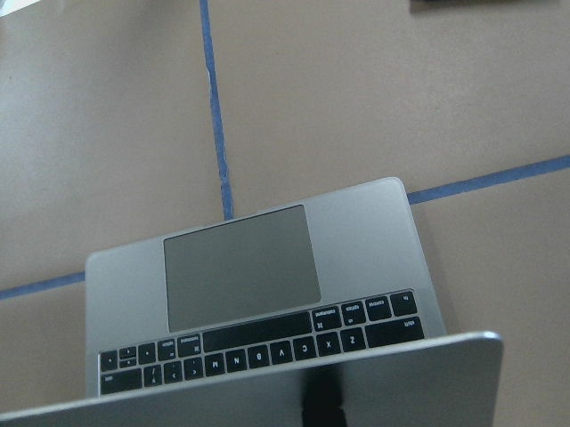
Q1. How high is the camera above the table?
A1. The camera is at 33.5 centimetres.

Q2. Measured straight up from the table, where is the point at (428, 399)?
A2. It's 15.9 centimetres up.

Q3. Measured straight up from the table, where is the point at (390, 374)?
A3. It's 17.8 centimetres up.

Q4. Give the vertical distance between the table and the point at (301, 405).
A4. Its height is 16.8 centimetres.

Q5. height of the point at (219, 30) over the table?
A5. It's 0.0 centimetres up.

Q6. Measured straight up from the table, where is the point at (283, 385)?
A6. Its height is 18.3 centimetres.

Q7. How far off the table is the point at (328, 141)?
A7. It's 0.0 centimetres up.

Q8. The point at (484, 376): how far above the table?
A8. Its height is 16.9 centimetres.

